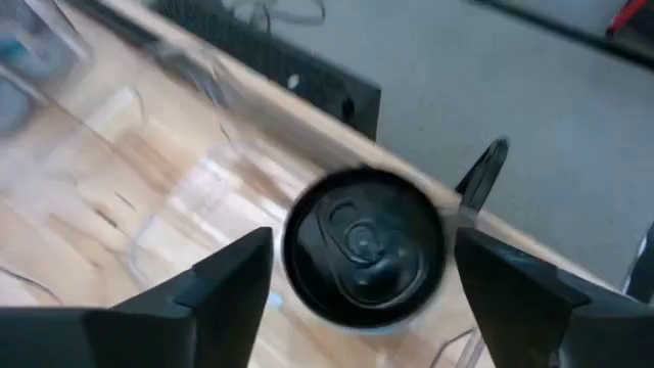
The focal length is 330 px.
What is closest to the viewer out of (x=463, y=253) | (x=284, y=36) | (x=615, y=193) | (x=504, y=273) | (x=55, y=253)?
(x=504, y=273)

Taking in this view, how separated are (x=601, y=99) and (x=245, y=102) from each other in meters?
1.479

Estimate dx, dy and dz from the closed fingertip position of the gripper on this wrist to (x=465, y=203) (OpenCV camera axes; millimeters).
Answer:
(85, -5, 129)

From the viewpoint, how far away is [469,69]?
1358 mm

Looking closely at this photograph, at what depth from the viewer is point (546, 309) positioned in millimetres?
67

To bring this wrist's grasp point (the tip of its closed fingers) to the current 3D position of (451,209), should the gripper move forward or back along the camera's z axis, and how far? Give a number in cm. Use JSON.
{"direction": "forward", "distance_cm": 13.1}

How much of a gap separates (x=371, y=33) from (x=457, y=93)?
0.470m

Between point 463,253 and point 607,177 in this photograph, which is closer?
point 463,253

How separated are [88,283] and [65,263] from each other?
3.0 cm

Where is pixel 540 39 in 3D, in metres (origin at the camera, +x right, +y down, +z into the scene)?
(0.879, -0.620, 1.393)

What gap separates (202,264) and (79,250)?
0.284 m

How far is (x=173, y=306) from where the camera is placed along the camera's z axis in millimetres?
58

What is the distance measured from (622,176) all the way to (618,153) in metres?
0.088

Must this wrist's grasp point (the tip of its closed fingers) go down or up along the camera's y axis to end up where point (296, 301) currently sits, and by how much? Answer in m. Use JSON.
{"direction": "down", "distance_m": 0.072}

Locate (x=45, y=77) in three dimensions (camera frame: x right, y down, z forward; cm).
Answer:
(-29.2, -11.0, 33.5)

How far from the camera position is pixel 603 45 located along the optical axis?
1.358 m

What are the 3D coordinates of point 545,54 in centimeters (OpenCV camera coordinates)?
(88.0, -54.2, 136.1)

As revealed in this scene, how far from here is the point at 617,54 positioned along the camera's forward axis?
1.335 metres

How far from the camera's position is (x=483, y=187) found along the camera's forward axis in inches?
9.47

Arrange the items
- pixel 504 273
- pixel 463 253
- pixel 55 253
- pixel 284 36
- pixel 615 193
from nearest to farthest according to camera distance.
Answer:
pixel 504 273 → pixel 463 253 → pixel 55 253 → pixel 615 193 → pixel 284 36

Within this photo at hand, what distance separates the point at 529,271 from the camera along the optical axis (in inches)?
2.92

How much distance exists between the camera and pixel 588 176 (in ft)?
3.776

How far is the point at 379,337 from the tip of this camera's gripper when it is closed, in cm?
16.8

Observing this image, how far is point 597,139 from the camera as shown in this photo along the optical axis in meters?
1.200

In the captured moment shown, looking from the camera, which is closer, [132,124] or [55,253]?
[55,253]

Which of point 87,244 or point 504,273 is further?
point 87,244

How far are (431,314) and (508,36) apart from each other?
153.4 centimetres
